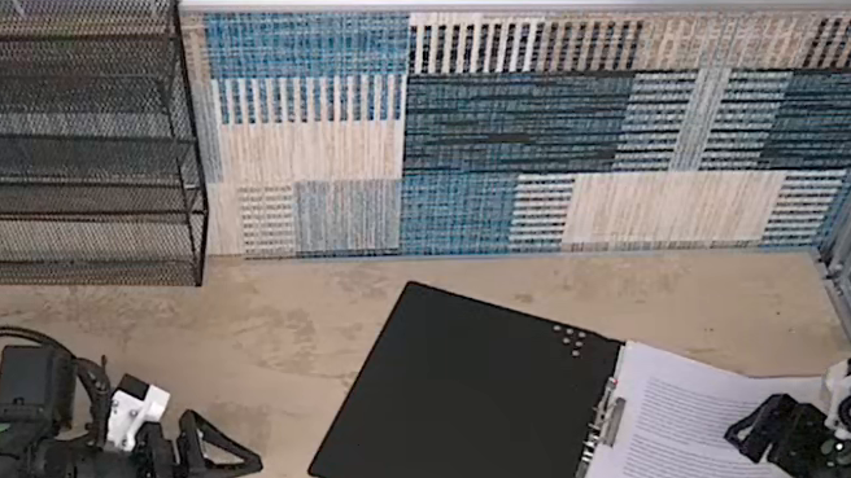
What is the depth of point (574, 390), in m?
1.11
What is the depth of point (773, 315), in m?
1.18
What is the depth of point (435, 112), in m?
1.11
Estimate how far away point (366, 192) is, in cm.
119.8
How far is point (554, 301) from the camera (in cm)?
119.7
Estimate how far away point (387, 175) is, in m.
1.18
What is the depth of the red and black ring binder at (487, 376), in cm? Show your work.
Edge pixels: (366, 338), (608, 414)
Physical size ~ 28.6 cm
Size in pixels = sqrt((608 - 366)**2 + (414 - 338)**2) = 254 px
Focal length ~ 980 px
Depth = focal length * physical size / size in pixels = 980 * 28.6 / 254 = 110.3 cm
